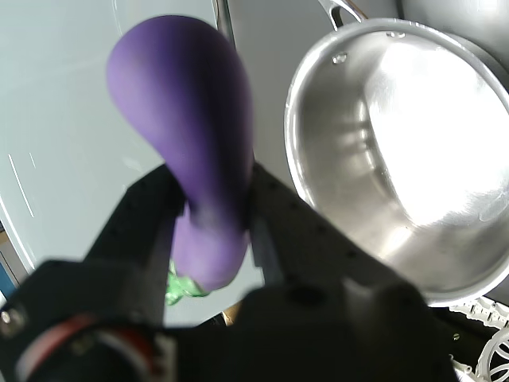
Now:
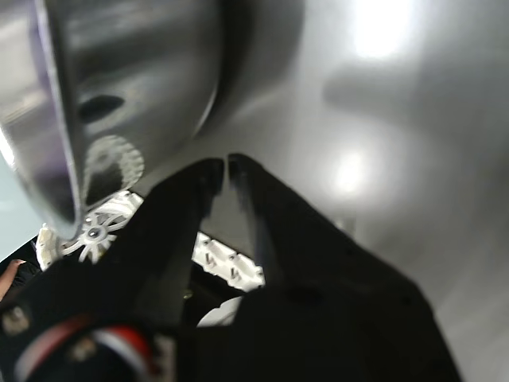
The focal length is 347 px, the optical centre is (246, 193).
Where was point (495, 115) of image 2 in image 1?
out of view
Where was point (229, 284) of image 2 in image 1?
[484, 325]
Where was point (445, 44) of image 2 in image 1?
out of view
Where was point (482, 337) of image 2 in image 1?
out of view
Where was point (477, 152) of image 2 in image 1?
out of view
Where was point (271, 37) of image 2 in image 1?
out of view
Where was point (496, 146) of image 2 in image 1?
out of view
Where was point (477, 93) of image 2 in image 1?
out of view
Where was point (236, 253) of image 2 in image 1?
[494, 303]
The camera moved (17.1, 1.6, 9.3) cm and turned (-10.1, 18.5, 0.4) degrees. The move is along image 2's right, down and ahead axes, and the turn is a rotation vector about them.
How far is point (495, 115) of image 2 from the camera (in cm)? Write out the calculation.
Same point in image 1: out of view, so can't triangulate
Depth ≈ 10.1 cm
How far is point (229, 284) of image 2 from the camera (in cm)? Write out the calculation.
Same point in image 1: (484, 325)
Lens distortion: too large to triangulate
Depth ≈ 26.3 cm
